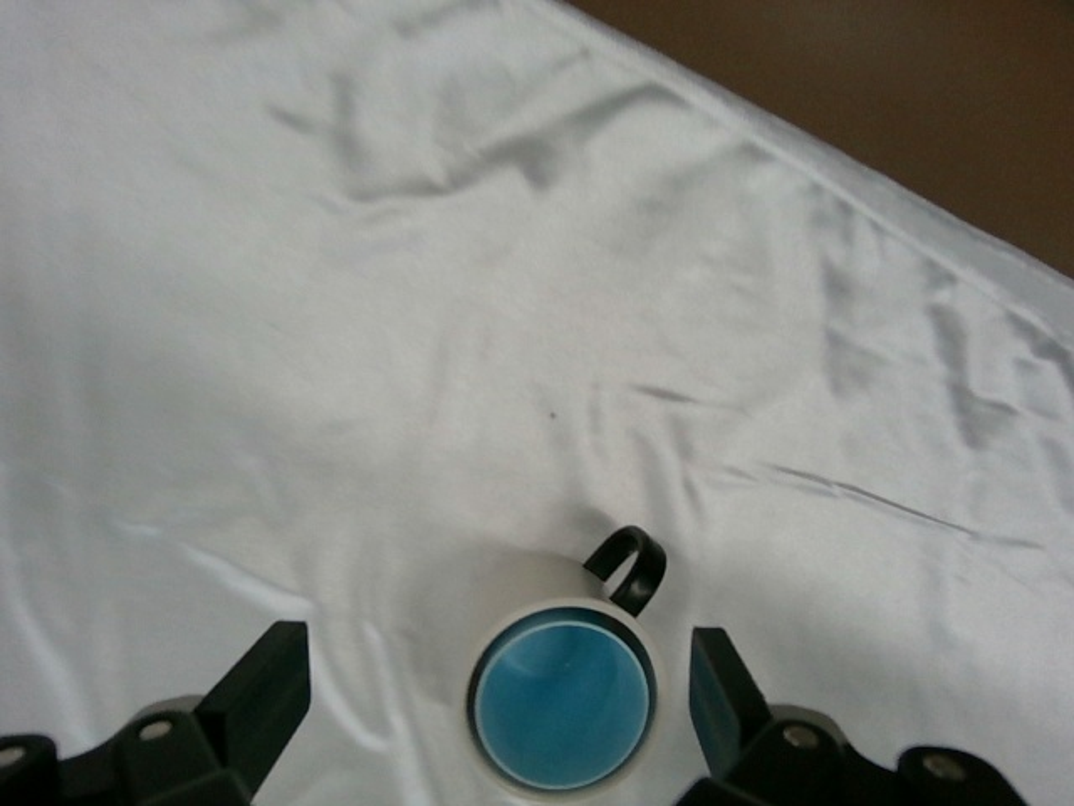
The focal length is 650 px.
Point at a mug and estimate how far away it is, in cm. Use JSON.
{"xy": [573, 743], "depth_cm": 30.5}
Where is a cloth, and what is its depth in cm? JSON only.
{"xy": [386, 289], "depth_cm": 34.6}
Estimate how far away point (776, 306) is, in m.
0.372
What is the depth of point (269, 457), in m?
0.345
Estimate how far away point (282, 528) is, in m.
0.348
